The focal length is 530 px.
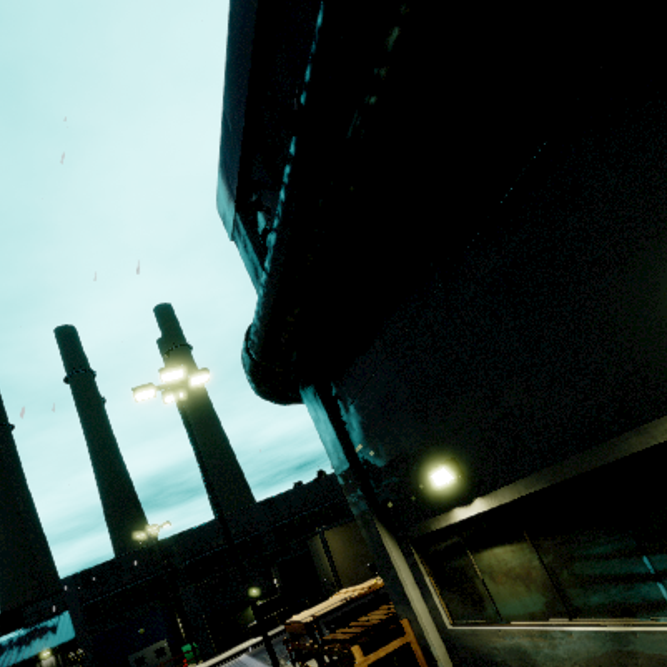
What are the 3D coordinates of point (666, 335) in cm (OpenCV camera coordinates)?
(242, 3, 383)

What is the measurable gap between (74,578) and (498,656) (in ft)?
144

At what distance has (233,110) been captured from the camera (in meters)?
10.1

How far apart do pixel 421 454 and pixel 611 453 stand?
3288mm

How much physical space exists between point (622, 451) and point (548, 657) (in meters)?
3.24

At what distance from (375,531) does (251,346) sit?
395 cm

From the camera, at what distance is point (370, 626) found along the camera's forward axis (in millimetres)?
10228

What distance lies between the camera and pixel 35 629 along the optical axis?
4416 centimetres

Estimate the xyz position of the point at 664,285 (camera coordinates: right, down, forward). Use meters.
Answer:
(2.35, -0.32, 3.78)

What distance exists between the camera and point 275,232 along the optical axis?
6.86 metres

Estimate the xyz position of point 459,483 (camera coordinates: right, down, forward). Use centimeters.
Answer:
(166, 198, 672)

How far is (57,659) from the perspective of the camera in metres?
43.9

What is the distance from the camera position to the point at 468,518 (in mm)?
6839

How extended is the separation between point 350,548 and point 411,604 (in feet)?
42.7

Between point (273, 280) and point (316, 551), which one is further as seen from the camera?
point (316, 551)

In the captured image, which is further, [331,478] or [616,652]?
[331,478]

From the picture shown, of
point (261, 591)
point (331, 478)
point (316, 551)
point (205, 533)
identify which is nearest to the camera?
point (316, 551)

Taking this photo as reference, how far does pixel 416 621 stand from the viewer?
27.9ft

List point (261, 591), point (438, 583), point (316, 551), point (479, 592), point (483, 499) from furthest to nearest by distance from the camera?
point (261, 591)
point (316, 551)
point (438, 583)
point (479, 592)
point (483, 499)

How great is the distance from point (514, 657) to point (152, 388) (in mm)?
13415

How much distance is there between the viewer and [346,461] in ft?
31.5

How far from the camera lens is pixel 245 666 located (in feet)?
80.8

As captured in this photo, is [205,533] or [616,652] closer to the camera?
[616,652]
